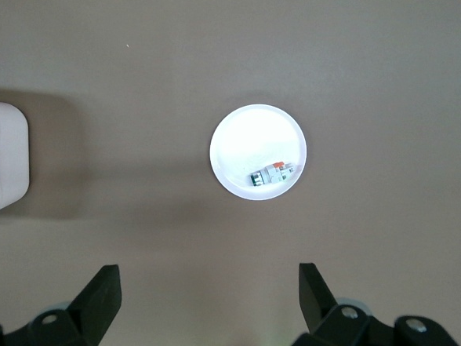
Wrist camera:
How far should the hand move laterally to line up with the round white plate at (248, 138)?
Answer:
50mm to the right
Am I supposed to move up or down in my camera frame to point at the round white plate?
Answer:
up
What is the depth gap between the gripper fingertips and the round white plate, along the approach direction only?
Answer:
431mm
